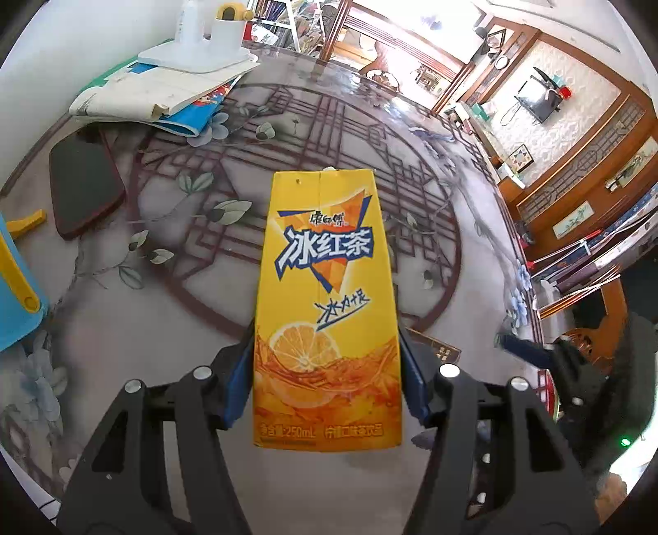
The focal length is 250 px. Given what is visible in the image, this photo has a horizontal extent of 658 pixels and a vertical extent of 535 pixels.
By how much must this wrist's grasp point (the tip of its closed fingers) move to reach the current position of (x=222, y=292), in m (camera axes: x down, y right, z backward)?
(-0.009, -0.079, -0.048)

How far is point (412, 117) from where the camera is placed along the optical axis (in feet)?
1.633

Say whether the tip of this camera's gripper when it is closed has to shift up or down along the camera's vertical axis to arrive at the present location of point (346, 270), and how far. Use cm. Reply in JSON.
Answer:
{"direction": "up", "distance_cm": 3.0}

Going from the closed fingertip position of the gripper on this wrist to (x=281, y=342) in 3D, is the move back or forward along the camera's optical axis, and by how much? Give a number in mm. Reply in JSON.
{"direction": "back", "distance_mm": 41}

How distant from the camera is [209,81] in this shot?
0.855ft

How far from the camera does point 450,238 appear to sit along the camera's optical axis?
1.041 ft

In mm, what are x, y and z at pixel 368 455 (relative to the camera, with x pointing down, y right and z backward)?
(157, 33, -154)

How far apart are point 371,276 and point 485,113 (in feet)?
13.652

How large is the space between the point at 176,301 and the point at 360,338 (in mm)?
143

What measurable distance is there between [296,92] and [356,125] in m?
0.119

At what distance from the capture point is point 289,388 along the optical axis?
8.2cm

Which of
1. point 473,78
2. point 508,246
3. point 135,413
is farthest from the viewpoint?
point 473,78

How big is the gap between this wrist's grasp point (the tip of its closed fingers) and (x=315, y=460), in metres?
0.113

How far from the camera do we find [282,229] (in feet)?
0.370

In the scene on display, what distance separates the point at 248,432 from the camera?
5.39 inches

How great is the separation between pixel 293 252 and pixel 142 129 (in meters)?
0.282

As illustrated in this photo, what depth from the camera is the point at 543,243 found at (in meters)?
1.758

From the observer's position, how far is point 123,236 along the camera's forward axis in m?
0.162

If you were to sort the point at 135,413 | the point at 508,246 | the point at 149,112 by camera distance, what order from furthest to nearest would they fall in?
the point at 508,246
the point at 149,112
the point at 135,413

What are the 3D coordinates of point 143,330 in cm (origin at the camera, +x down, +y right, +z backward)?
(5.2, -13.1, -14.1)

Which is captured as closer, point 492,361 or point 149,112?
point 149,112

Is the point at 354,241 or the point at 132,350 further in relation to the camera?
the point at 132,350

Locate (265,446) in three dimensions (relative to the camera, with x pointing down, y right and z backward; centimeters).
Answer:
(6.9, -2.3, -7.2)

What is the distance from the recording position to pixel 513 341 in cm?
16.7

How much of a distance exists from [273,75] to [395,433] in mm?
518

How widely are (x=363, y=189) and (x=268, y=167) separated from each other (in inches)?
6.55

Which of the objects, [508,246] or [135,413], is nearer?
[135,413]
